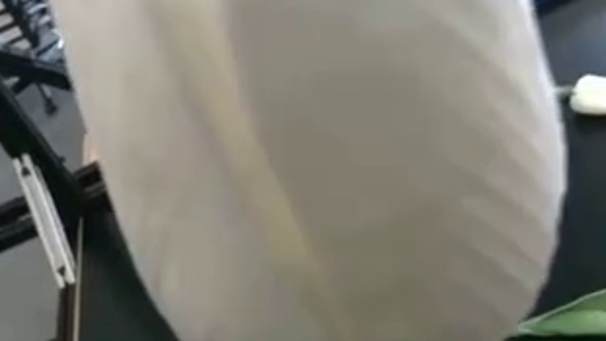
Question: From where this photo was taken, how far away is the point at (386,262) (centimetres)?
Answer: approx. 6.4 cm

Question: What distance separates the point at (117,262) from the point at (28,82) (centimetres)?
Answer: approx. 20.8 cm

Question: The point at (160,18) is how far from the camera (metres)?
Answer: approx. 0.059 m

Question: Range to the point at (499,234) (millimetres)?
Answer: approx. 66 mm

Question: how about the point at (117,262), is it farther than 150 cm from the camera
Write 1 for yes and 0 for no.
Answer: 0

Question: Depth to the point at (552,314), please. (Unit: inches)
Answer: approx. 17.7 in

